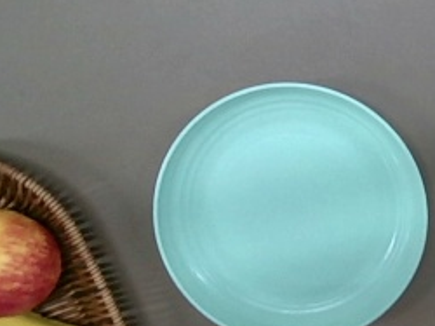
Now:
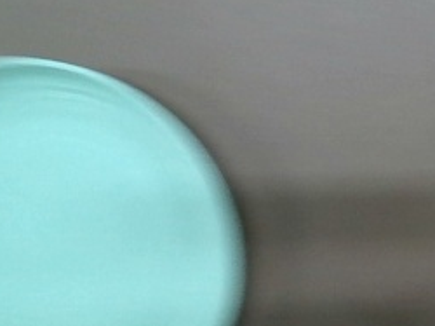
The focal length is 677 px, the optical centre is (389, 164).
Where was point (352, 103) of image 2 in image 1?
out of view
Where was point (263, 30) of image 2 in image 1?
[407, 30]
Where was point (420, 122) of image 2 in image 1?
out of view
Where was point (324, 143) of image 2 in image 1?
out of view
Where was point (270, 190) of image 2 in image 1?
[432, 140]
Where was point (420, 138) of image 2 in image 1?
out of view
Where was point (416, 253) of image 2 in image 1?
out of view
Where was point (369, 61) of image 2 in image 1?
out of view
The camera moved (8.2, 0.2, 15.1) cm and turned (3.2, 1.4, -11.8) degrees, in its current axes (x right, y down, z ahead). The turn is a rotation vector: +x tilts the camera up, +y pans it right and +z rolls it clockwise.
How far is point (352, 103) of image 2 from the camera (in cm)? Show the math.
Same point in image 1: out of view, so can't triangulate
Depth by eye ~ 35.0 cm
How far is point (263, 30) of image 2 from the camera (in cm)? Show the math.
Same point in image 1: (407, 30)
Lens distortion: small
Corrected for the turn = (407, 30) rotated by (-3.2, -1.4, 11.8) degrees = (413, 73)
Parallax in x = 413 - 263 = 150 px
Pixels from centre = 413 - 389 = 24 px
Depth = (focal length * move right - pixels from centre * move ahead) / parallax = (677 * 8.2 - 24 * 15.1) / 150 = (5551.4 - 362.4) / 150 = 5189 / 150 = 34.6 cm
